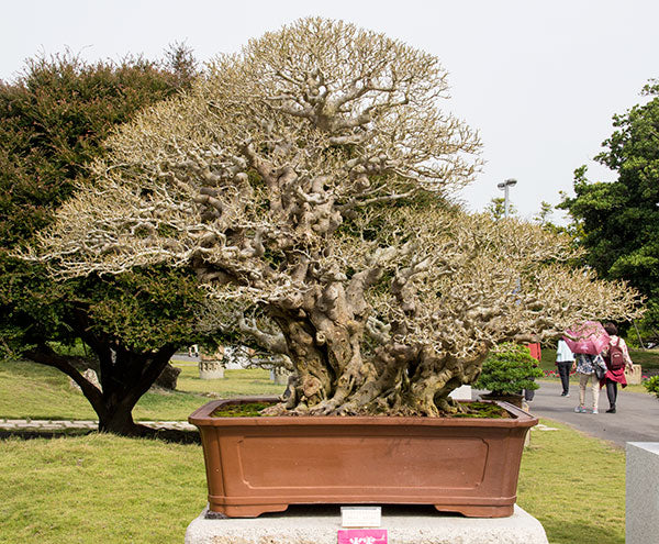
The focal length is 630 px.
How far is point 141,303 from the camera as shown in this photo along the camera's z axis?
7.74 meters

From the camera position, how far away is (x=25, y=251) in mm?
7633

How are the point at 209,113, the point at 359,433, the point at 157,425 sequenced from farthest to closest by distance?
1. the point at 157,425
2. the point at 209,113
3. the point at 359,433

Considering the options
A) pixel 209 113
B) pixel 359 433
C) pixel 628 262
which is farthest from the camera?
pixel 628 262

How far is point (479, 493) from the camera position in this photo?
12.7 feet

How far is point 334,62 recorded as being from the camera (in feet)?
15.2

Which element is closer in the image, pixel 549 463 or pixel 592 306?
pixel 592 306

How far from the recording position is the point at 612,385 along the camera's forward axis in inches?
459

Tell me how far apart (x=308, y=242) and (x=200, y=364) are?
19830 millimetres

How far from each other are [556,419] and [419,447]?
27.8 feet

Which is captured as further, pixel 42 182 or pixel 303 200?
pixel 42 182

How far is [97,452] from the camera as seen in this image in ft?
22.8

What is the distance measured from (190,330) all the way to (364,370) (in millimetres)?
3685

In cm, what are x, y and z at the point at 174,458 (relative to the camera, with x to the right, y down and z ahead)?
(-174, 209, 708)

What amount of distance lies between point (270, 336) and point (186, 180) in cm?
146

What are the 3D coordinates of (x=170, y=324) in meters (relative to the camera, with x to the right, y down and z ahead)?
(-1.90, 0.63, 7.59)

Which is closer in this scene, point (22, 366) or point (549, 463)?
point (549, 463)

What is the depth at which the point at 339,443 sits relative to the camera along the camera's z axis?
3916 millimetres

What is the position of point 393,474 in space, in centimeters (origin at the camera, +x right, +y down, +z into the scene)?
(40, 124, 390)

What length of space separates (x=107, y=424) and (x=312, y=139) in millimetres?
6375

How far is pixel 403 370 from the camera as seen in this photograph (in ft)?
14.1

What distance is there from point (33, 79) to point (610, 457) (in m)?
9.03

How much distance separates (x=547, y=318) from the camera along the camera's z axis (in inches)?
167
